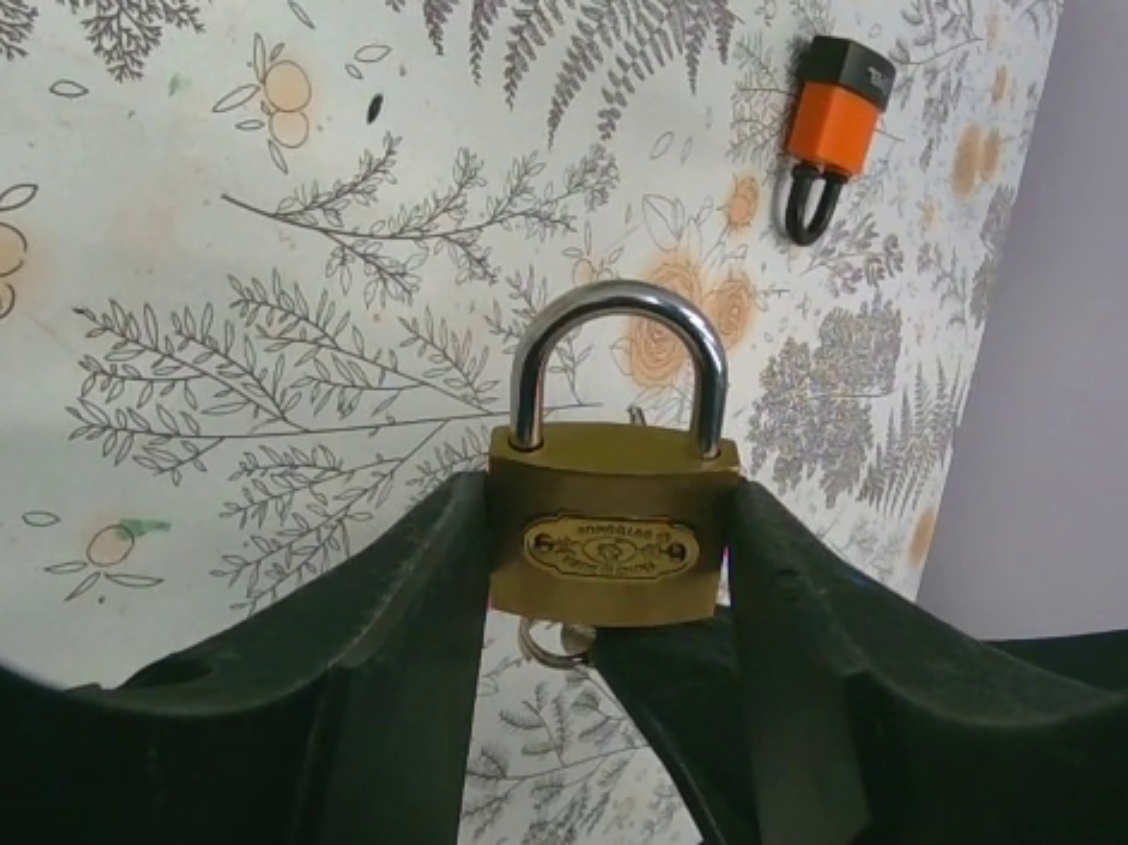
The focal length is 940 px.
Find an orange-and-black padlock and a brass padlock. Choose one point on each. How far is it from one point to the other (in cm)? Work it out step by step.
Orange-and-black padlock: at (844, 80), depth ≈ 32.5 cm
Brass padlock: at (611, 513), depth ≈ 13.8 cm
Gap in the image plane ≈ 14.9 cm
Depth gap = 32.5 − 13.8 = 18.7 cm
Total distance = √(gap in the image plane² + depth gap²) = √(14.9² + 18.7²) = 23.9 cm
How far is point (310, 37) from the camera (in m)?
0.18
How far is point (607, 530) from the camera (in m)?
0.14
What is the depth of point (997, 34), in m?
0.50
